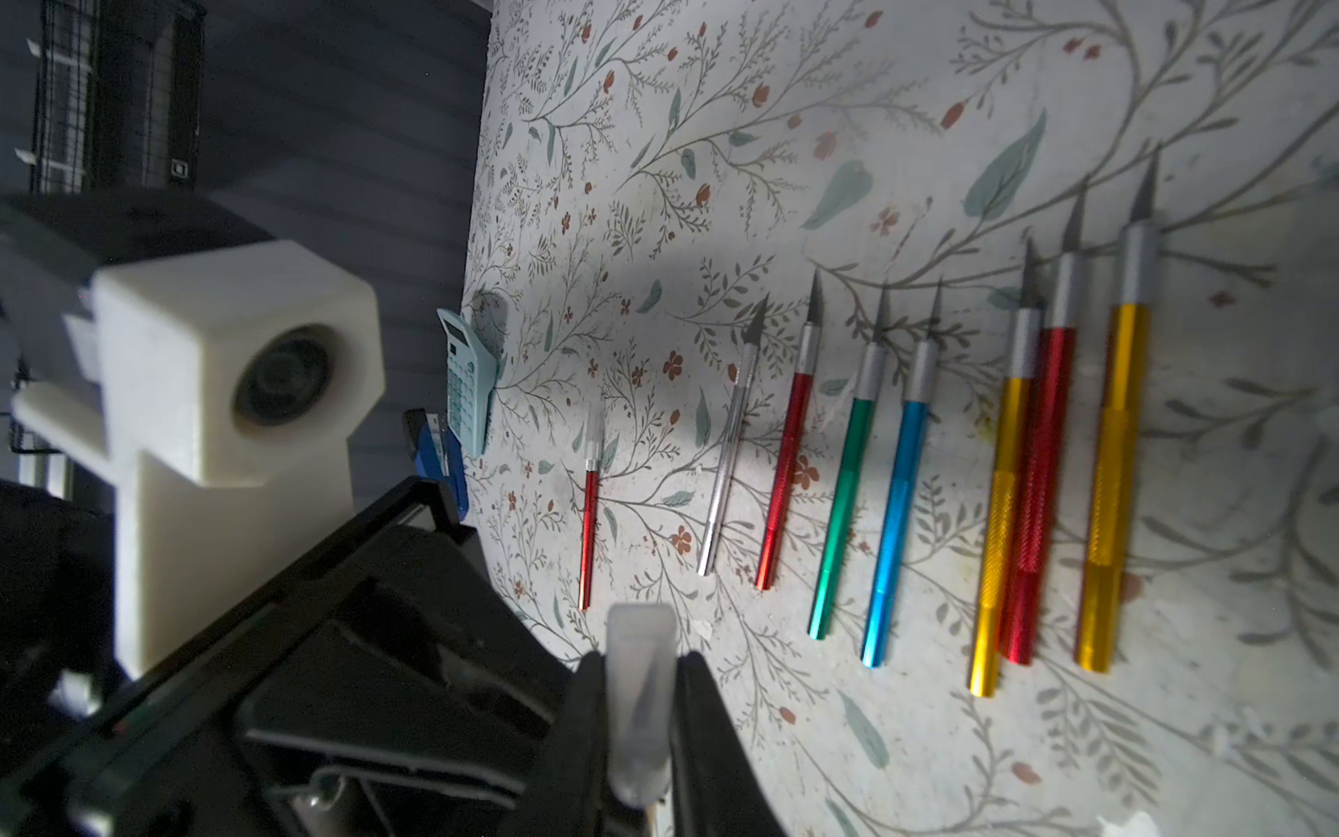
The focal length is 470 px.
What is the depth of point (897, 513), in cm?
16.9
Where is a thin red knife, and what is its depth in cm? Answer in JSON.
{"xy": [1043, 448], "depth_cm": 13.8}
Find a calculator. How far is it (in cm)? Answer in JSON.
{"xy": [471, 367], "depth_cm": 50.2}
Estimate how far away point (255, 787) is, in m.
0.091
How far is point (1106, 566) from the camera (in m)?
0.126
